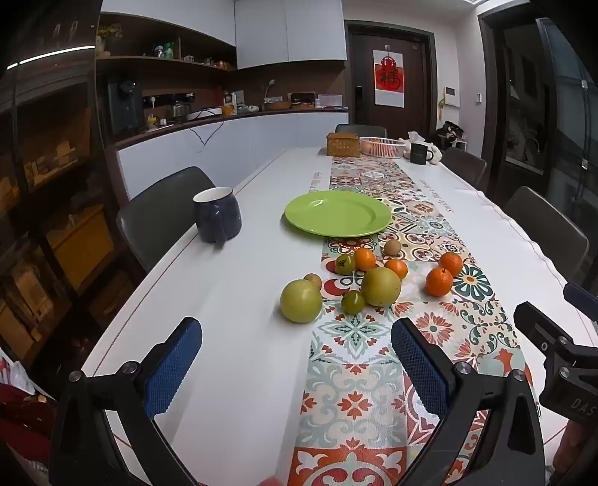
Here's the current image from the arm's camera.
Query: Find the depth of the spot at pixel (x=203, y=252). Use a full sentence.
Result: The distance between the lens and the spot at pixel (x=203, y=252) is 0.401 metres.
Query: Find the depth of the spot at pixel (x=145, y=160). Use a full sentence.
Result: The distance between the lens and the spot at pixel (x=145, y=160) is 0.813 metres.
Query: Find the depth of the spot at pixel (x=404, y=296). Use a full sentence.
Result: The distance between the lens and the spot at pixel (x=404, y=296) is 0.285 metres.
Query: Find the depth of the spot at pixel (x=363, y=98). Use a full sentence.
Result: The distance between the lens and the spot at pixel (x=363, y=98) is 1.991 metres.
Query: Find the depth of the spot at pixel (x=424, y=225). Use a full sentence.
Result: The distance between the lens and the spot at pixel (x=424, y=225) is 0.438 metres.
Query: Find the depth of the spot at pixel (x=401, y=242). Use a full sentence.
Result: The distance between the lens and the spot at pixel (x=401, y=242) is 0.391 metres.
